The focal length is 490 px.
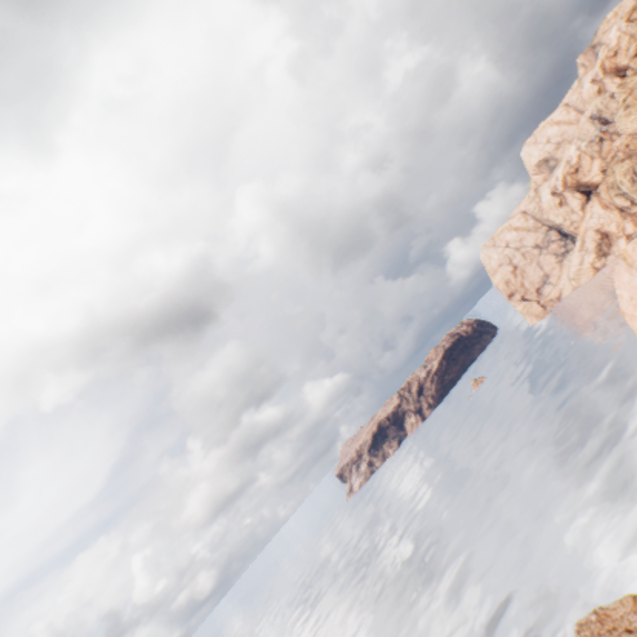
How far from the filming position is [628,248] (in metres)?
38.4

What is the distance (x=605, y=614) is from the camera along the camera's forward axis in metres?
46.8

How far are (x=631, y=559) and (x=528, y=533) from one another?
20781 millimetres

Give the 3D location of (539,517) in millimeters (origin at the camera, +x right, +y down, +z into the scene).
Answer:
(27431, 24413, 71910)

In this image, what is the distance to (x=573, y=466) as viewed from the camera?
243 feet

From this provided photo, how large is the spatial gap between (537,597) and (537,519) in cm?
1399

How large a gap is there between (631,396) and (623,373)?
8844 mm

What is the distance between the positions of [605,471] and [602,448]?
216 inches

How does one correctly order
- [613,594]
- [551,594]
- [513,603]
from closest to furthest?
[613,594] → [551,594] → [513,603]

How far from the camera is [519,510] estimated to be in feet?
258

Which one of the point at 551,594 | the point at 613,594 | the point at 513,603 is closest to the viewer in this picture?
the point at 613,594

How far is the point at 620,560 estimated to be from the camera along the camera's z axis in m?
52.6

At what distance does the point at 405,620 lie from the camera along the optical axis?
3319 inches

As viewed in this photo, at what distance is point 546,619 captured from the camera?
5554cm

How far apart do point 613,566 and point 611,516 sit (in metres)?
7.20

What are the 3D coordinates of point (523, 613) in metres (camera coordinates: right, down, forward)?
(20.57, 29.73, 59.57)

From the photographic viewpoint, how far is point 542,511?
7245cm

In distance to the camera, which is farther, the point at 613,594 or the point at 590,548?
the point at 590,548

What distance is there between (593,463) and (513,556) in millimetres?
15426

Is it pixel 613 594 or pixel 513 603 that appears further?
pixel 513 603

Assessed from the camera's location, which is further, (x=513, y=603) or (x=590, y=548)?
(x=513, y=603)

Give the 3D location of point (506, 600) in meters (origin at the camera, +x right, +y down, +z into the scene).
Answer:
(20.39, 30.85, 64.10)

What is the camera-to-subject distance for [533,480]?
269 feet
